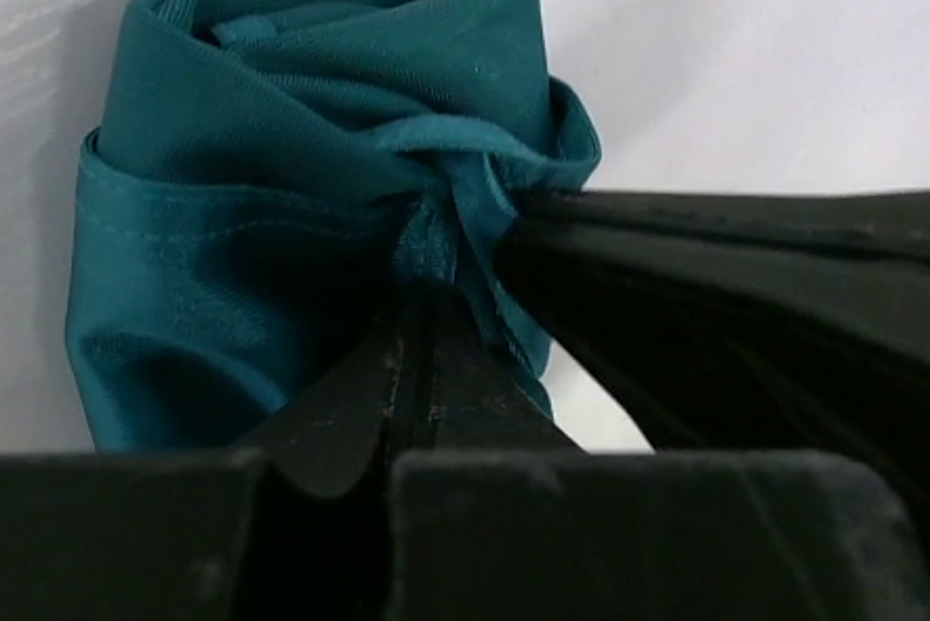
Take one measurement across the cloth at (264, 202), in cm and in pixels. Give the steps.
Actual size ≈ 7.7 cm
Edges: (76, 215), (582, 181)
Size in pixels = √((582 - 76)² + (215 - 181)²) = 507 px
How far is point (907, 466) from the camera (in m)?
0.084
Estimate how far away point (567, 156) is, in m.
0.144
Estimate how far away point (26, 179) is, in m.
0.109
